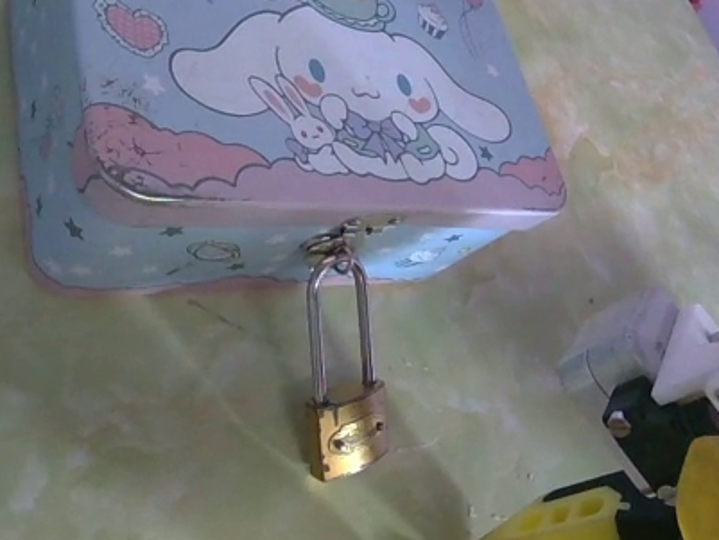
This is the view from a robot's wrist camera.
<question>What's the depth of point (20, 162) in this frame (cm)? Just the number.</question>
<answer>21.6</answer>
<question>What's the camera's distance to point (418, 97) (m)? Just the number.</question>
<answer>0.232</answer>
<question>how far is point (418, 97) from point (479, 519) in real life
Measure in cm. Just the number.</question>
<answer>16.0</answer>
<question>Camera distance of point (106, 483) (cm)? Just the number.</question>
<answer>20.2</answer>
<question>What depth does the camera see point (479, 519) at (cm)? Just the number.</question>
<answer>27.7</answer>
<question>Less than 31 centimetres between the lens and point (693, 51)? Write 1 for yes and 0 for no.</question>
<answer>0</answer>
